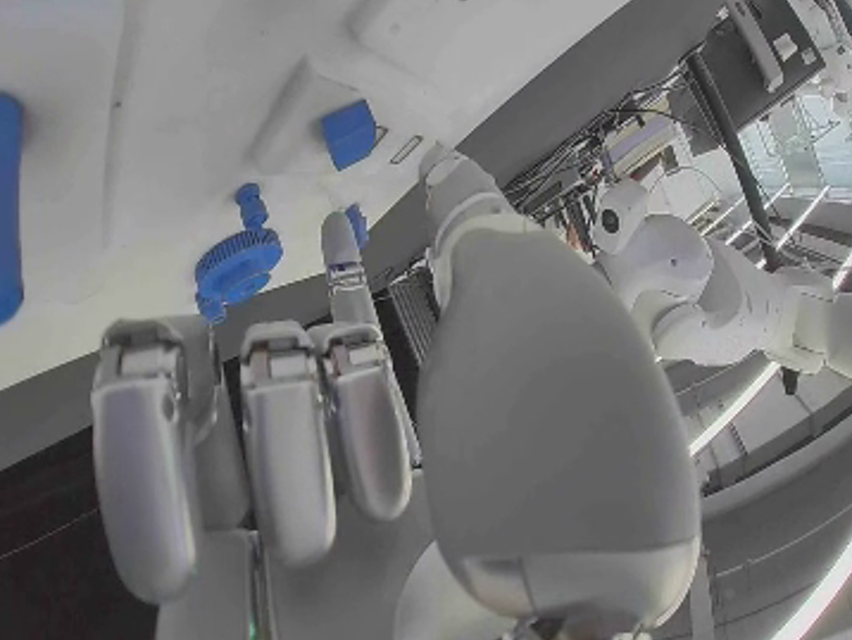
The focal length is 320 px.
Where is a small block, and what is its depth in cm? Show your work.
Position in the image: (346, 134)
Opposite edges: (325, 147), (374, 122)
Size in pixels = √((374 - 325)² + (147 - 122)²) = 55 px
Actual size ≈ 2.3 cm
Distance = focal length · actual size / size in pixels = 320 · 2.3 / 55 = 13.4 cm
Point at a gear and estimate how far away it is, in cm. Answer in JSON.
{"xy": [229, 281], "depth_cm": 18.1}
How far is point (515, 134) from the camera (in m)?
0.328
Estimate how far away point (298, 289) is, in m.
0.366
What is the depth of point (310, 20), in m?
0.091
